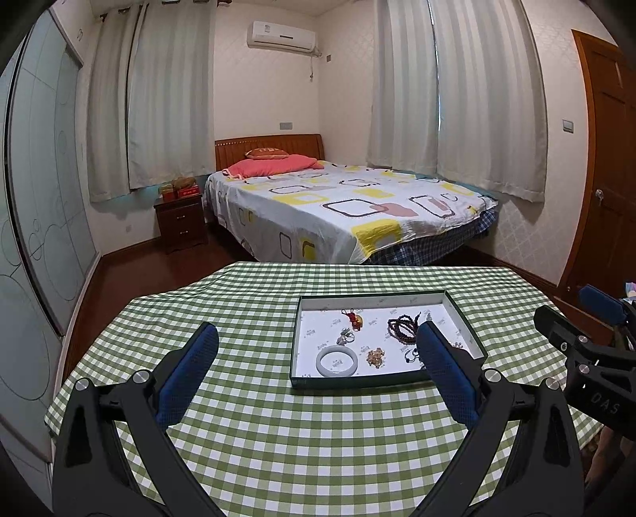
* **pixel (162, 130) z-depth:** 5.7 feet
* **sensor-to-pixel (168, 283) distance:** 5.1 feet
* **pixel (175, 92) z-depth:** 5.5 feet
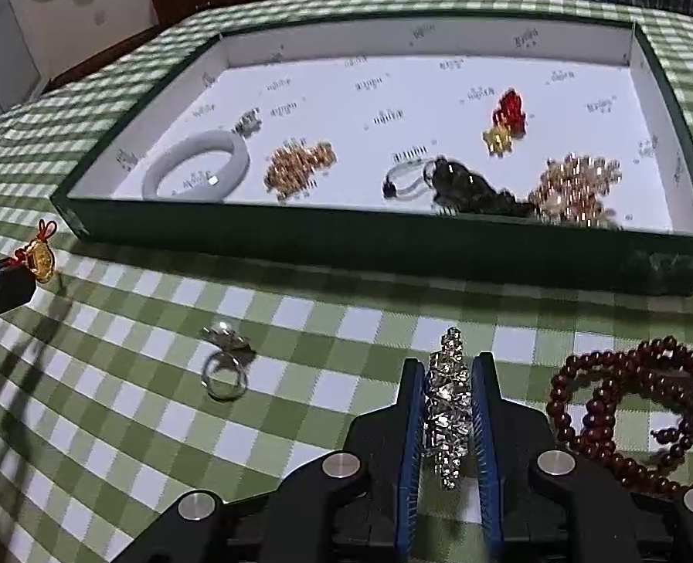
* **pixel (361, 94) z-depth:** 1.0 feet
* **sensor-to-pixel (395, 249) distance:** 0.6 feet
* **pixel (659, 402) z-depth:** 0.4 feet
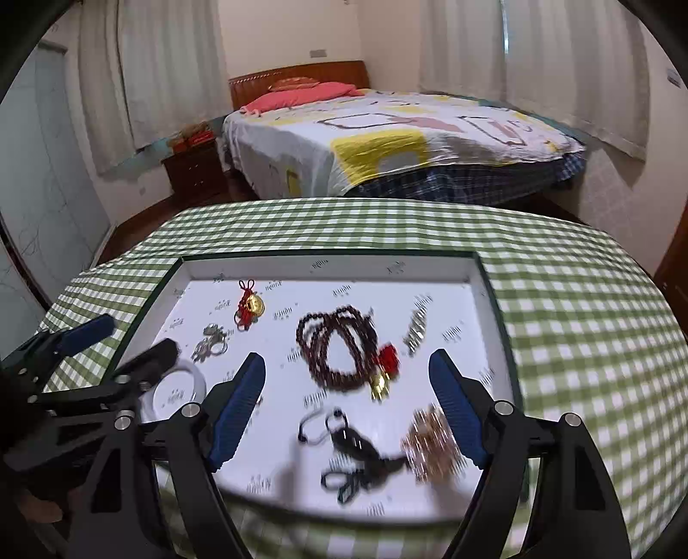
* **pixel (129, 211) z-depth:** 5.8 feet
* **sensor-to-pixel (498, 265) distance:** 0.9 feet
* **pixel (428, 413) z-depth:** 0.5 feet
